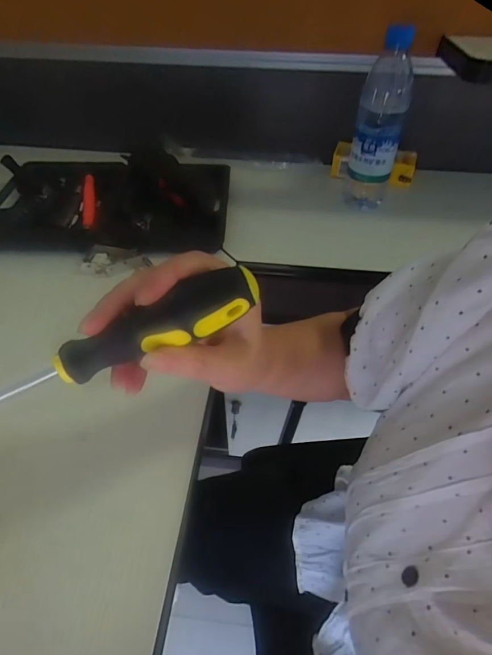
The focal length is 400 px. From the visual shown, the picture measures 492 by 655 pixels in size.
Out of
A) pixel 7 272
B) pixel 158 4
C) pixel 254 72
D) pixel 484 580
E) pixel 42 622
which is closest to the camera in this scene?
pixel 484 580

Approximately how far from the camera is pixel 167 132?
69.5 cm

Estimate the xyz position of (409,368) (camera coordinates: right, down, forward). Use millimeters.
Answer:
(117, 29, 285)

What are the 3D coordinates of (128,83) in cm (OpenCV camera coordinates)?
(-18.1, -37.4, 61.2)

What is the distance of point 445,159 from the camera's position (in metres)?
0.660

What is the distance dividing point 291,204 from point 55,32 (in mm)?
454

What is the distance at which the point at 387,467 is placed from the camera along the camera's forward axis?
0.919 ft

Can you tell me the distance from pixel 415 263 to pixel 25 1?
2.179 ft

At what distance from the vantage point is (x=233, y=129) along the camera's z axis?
690 millimetres

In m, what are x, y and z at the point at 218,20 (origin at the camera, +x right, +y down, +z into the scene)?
(-0.033, -0.368, 0.479)

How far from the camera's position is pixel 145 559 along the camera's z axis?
0.981ft

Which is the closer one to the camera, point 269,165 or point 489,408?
point 489,408

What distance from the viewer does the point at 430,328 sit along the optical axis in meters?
0.264

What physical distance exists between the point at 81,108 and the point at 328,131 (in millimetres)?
426

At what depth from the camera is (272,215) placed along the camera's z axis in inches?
24.41

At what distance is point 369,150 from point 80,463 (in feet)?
1.671

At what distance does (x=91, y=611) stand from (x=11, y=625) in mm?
52

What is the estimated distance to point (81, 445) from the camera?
1.100ft

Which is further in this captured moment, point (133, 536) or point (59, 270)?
point (59, 270)

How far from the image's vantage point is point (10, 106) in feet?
2.310

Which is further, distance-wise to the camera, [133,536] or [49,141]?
[49,141]

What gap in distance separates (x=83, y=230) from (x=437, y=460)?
48.7 centimetres

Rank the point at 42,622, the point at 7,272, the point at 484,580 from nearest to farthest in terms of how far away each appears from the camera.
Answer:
1. the point at 484,580
2. the point at 42,622
3. the point at 7,272
